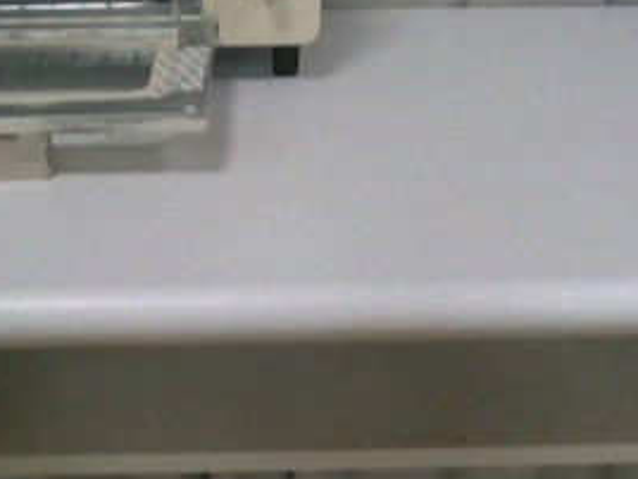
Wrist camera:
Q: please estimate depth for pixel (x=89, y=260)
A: Roughly 41.1 centimetres.
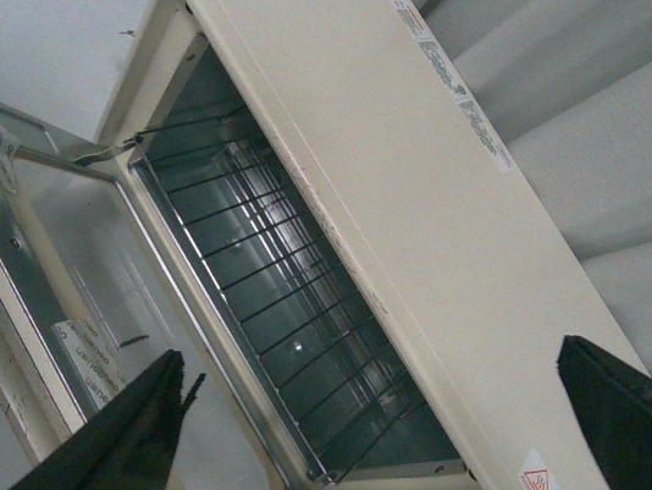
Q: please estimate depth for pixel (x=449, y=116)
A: Roughly 32.7 centimetres.
